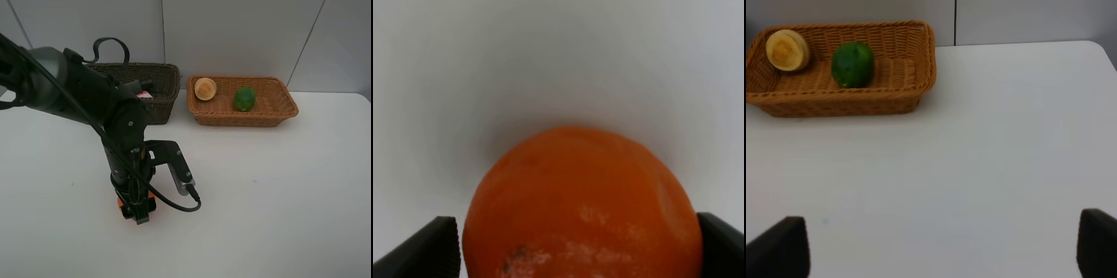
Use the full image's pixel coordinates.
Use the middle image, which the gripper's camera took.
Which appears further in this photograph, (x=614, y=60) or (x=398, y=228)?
(x=398, y=228)

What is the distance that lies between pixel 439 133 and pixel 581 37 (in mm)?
61

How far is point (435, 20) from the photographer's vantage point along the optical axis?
0.386 ft

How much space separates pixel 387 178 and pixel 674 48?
114mm

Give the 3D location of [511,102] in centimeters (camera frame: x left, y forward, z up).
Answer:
(1.7, 12.5, 1.2)

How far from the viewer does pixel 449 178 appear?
135 millimetres

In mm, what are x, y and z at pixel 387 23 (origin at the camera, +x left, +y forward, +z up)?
(57, 119, 38)

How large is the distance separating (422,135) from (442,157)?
0.011 meters

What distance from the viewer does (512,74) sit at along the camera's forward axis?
0.399 feet

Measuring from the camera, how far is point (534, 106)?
4.93 inches

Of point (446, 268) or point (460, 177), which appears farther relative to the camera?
point (460, 177)

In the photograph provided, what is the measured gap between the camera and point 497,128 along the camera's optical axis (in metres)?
0.129

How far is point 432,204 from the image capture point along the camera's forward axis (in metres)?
0.140

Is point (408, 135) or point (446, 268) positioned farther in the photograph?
point (408, 135)

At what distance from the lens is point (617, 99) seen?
0.122m

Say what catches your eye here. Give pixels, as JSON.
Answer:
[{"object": "tangerine", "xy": [582, 203]}]

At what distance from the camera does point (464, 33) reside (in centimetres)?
11.8
